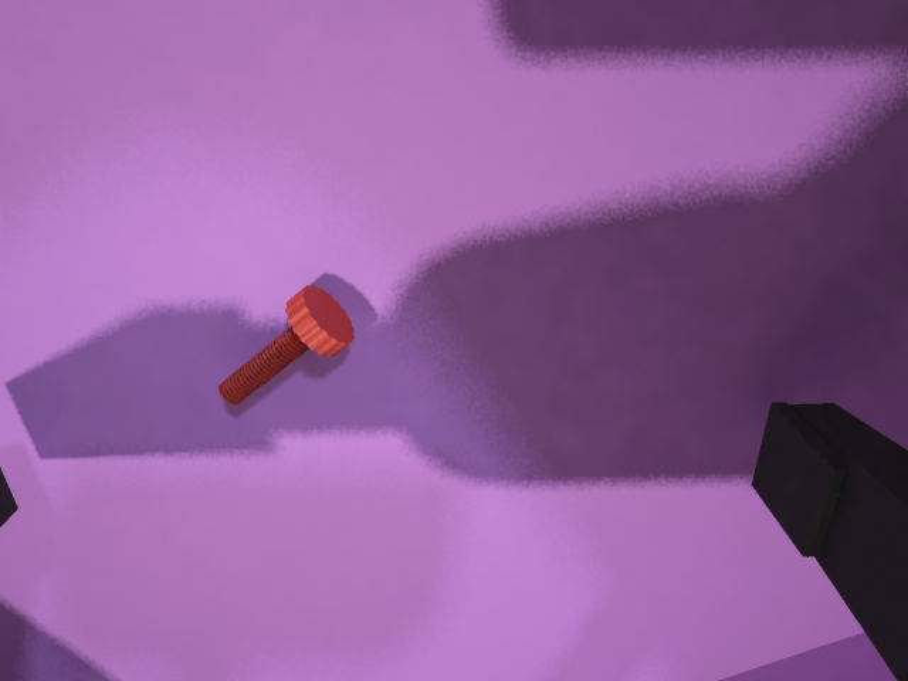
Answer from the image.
Say whether the bin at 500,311 is less than 6 cm from the pincer tips. Answer: Yes.
From the tips of the fingers, how far forward along the approach axis is the spot at 805,161? Answer: 0.8 cm.
Quick one: lateral offset from the jaws to the spot at 805,161? Answer: Right by 5.5 cm.
Please say whether the spot at 568,468 lies to the right of the robot's hand. Answer: Yes.
